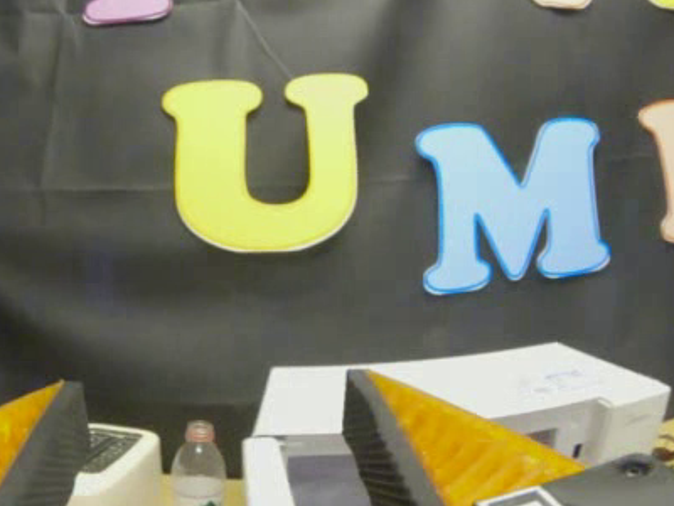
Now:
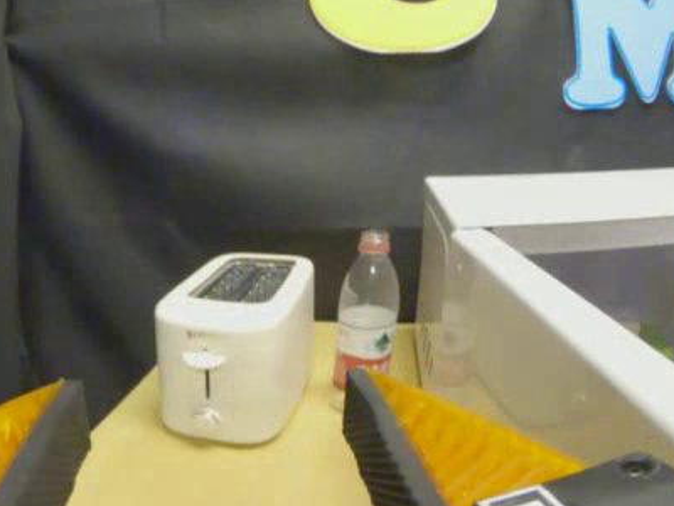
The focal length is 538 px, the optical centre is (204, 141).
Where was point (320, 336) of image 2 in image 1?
[164, 491]
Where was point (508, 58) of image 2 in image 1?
[370, 248]
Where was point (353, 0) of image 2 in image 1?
[216, 202]
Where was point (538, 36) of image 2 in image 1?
[402, 226]
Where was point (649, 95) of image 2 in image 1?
[516, 273]
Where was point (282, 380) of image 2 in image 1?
out of view
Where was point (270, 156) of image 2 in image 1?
[132, 338]
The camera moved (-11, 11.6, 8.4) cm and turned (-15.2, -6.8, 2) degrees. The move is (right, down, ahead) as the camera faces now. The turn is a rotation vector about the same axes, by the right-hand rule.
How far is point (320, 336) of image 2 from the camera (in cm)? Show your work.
Same point in image 1: (164, 491)
Lens distortion: too large to triangulate
Depth by eye ≈ 75.4 cm
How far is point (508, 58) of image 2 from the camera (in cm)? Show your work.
Same point in image 1: (370, 248)
Lens distortion: too large to triangulate
Depth by eye ≈ 76.0 cm
